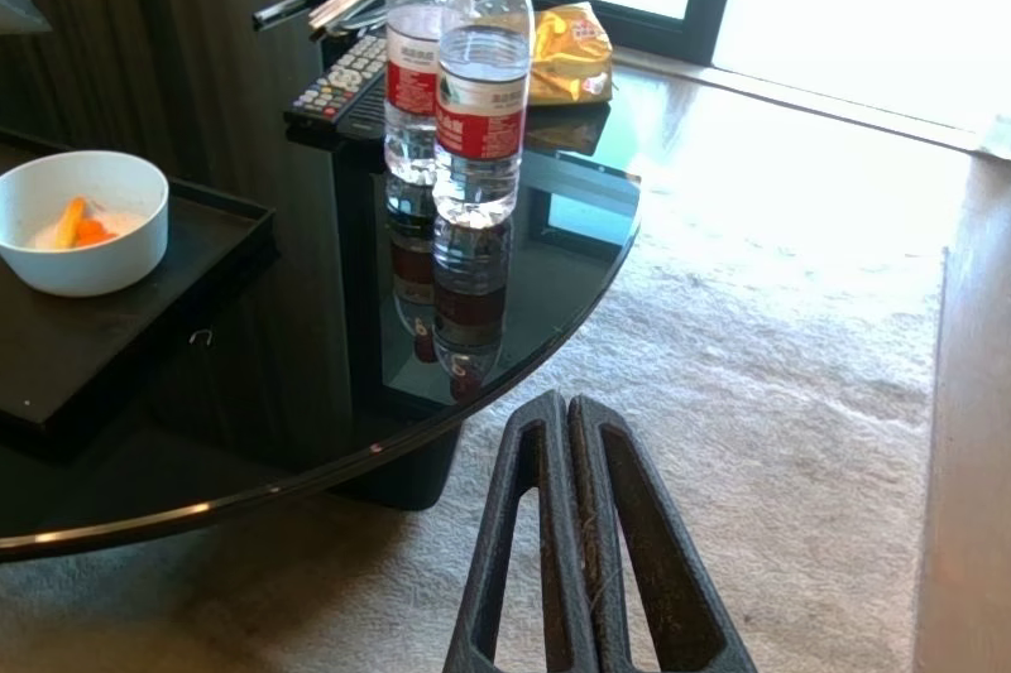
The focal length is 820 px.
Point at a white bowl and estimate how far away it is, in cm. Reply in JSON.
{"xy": [115, 178], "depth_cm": 58.2}
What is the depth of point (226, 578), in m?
0.903
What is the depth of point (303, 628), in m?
0.871
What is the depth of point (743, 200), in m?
1.507
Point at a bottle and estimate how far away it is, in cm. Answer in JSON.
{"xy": [485, 43], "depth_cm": 53.7}
